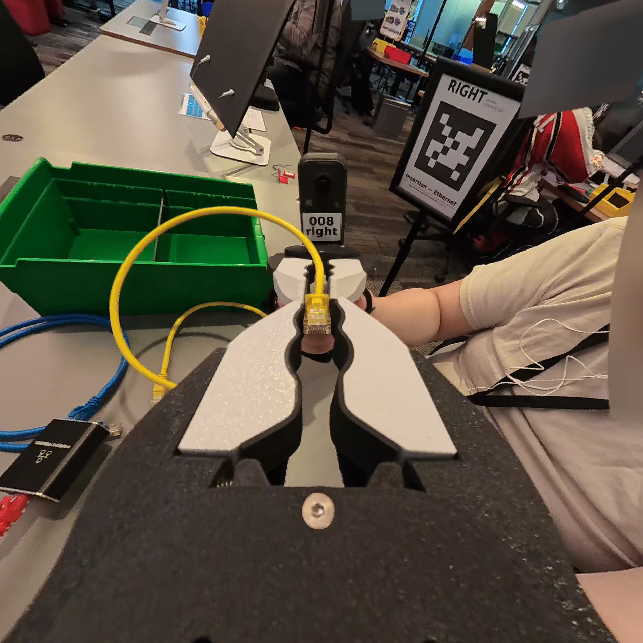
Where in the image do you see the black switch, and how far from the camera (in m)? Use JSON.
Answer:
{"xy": [52, 456], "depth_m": 0.220}

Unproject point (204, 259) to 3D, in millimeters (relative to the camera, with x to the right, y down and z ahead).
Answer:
(-201, -106, 462)

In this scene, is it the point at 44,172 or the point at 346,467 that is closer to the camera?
the point at 346,467

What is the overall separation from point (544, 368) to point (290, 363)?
1.297 feet

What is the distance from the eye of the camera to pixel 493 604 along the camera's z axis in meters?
0.040

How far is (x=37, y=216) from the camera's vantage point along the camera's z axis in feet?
1.115

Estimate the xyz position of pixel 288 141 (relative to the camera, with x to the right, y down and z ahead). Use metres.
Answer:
(-0.121, -0.669, 1.000)

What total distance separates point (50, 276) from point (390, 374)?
367 mm

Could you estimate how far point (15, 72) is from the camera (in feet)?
3.144

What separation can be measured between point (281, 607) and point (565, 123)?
208.0 cm

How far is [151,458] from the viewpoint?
6.1 cm

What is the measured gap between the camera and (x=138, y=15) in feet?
5.138

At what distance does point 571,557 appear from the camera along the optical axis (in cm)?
30.3

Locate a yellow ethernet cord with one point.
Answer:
(127,266)

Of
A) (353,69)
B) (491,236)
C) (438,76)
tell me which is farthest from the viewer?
(353,69)

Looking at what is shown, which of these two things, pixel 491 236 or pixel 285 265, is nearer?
pixel 285 265

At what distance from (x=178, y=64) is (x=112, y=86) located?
0.506m

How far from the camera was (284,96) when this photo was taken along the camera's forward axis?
67.02 inches

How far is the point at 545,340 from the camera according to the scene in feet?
1.164
